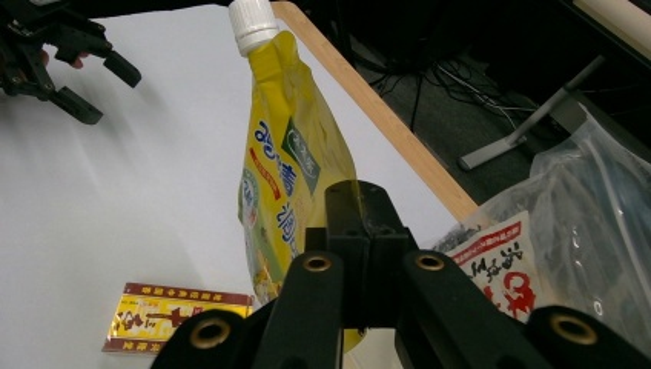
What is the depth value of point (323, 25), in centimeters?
167.0
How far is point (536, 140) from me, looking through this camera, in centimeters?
179.2
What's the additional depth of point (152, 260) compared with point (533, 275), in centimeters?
13.7
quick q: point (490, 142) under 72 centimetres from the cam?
No.
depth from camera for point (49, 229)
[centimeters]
33.8
